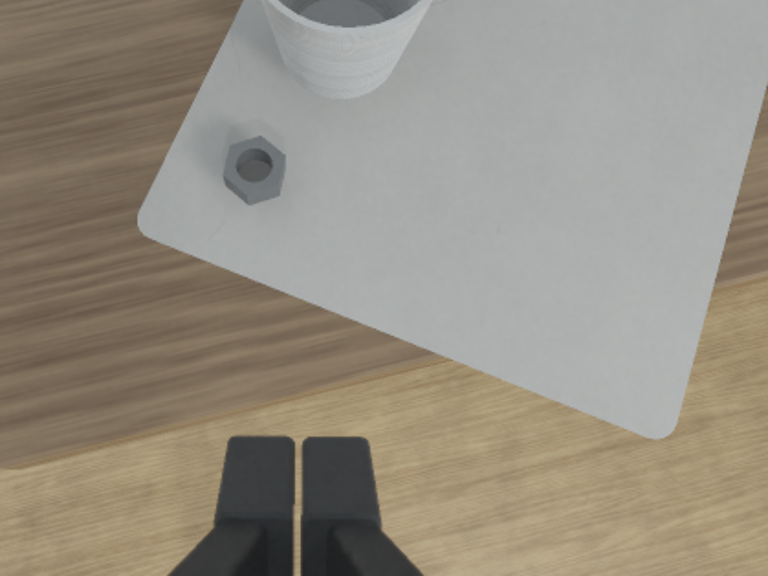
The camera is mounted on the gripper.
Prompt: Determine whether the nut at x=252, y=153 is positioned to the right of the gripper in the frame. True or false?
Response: false

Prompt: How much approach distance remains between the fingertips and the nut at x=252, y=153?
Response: Close to 0.256 m.

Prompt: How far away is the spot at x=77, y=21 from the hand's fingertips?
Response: 0.331 m from the fingertips.

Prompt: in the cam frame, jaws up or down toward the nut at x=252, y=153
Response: I'd say up.

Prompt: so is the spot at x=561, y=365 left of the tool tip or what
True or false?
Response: false

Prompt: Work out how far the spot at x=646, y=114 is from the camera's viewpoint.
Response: Depth: 0.373 m.

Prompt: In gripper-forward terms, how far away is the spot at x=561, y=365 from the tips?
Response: Something like 0.211 m.

